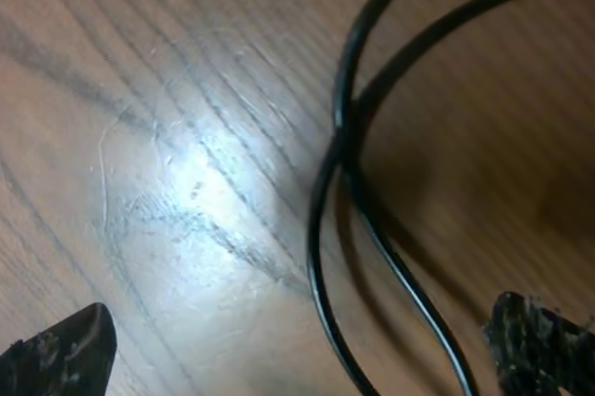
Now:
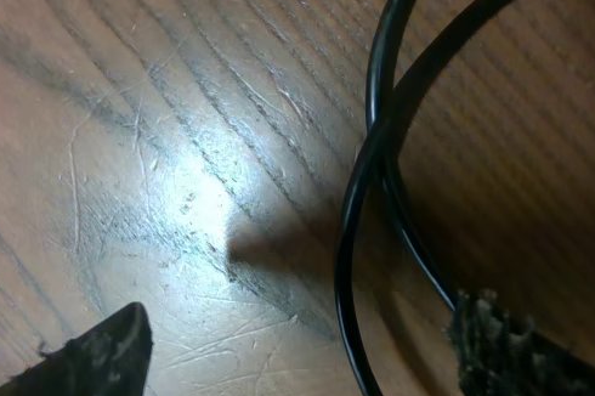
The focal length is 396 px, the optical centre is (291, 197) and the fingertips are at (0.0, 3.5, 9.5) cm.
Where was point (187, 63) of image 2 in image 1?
[195, 80]
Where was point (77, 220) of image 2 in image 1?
[105, 204]
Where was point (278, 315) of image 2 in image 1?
[267, 279]
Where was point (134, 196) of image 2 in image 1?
[152, 185]
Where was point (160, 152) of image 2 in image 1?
[174, 150]
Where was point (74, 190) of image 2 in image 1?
[103, 179]
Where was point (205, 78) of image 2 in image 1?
[210, 92]
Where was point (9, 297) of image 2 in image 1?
[47, 268]
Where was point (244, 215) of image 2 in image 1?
[240, 200]
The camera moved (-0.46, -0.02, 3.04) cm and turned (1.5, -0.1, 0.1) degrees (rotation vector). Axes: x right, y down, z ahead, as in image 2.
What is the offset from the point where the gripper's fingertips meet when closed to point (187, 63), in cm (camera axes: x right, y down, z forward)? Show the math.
In image 1: (195, 80)
Lens distortion: small
Without the rotation = (195, 80) rotated by (-1.5, 0.1, -0.1) degrees = (196, 91)
Shift in y = 91 - 63 = 28 px
Pixels from centre = 91 - 197 = -106 px
Depth = (focal length * move down - pixels from centre * move ahead) / shift = (396 * (-0.02) - (-106) * 3.04) / 28 = (-7.92 - (-322.24)) / 28 = 314.32 / 28 = 11.2 cm
Right of the camera = (x - centre x) * depth / focal length = (187 - 291) * 11.2 / 396 = -2.9 cm
Down from the camera = (y - centre y) * depth / focal length = (63 - 197) * 11.2 / 396 = -3.8 cm
From the fingertips = (right, down, depth) - fingertips = (-2.9, -3.8, 11.2) - (0.0, 3.5, 9.5) = (-2.9, -7.3, 1.7) cm
Between the fingers? no
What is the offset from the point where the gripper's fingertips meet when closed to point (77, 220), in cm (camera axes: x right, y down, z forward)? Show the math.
In image 1: (105, 204)
Lens distortion: small
Without the rotation = (105, 204) rotated by (-1.5, 0.1, -0.1) degrees = (106, 215)
Shift in x = 106 - 77 = 29 px
Pixels from centre = 106 - 291 = -185 px
Depth = (focal length * move right - pixels from centre * move ahead) / shift = (396 * (-0.46) - (-185) * 3.04) / 29 = (-182.16 - (-562.4)) / 29 = 380.24 / 29 = 13.1 cm
Right of the camera = (x - centre x) * depth / focal length = (77 - 291) * 13.1 / 396 = -7.1 cm
Down from the camera = (y - centre y) * depth / focal length = (220 - 197) * 13.1 / 396 = 0.8 cm
From the fingertips = (right, down, depth) - fingertips = (-7.1, 0.8, 13.1) - (0.0, 3.5, 9.5) = (-7.1, -2.7, 3.6) cm
Between the fingers? no
